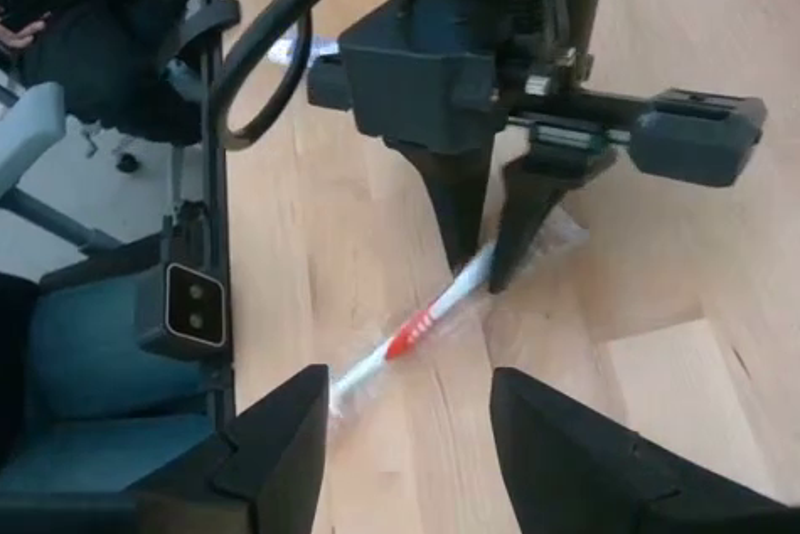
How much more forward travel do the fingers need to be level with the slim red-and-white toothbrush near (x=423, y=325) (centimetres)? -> The slim red-and-white toothbrush near (x=423, y=325): 15.9 cm.
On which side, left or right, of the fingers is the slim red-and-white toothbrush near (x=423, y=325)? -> Should be right.
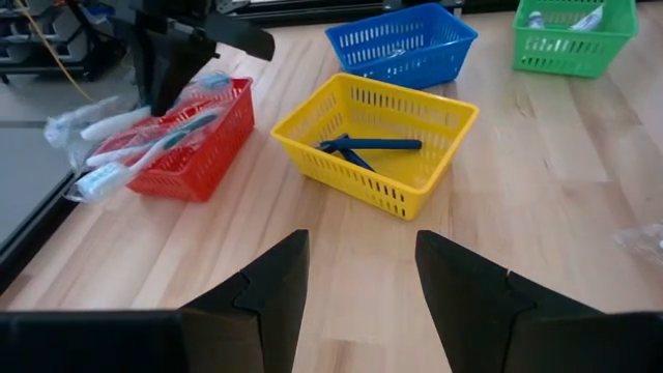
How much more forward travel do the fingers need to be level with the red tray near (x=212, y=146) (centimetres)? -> The red tray near (x=212, y=146): 22.5 cm.
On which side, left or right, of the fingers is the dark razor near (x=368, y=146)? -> Should be right.
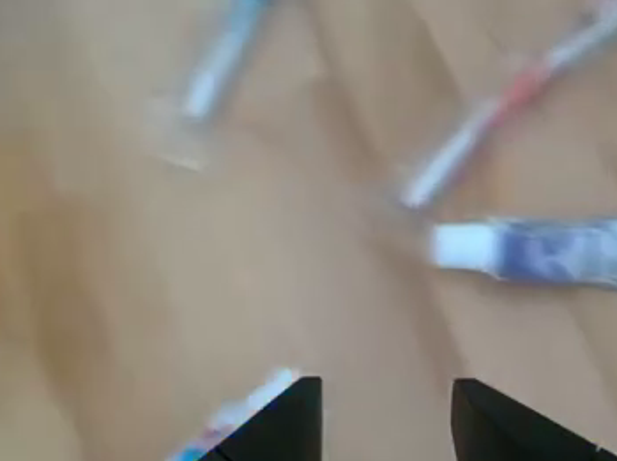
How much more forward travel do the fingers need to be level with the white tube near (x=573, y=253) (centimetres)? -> The white tube near (x=573, y=253): 10.2 cm.
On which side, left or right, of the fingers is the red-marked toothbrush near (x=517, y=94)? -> Should be right.
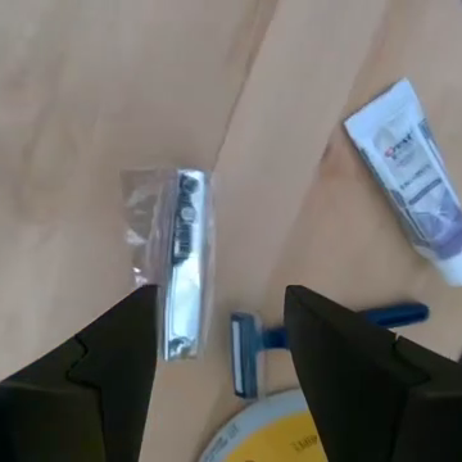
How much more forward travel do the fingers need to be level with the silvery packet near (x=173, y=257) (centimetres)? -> The silvery packet near (x=173, y=257): 5.3 cm.
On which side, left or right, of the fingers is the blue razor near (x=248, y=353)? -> Should be right.
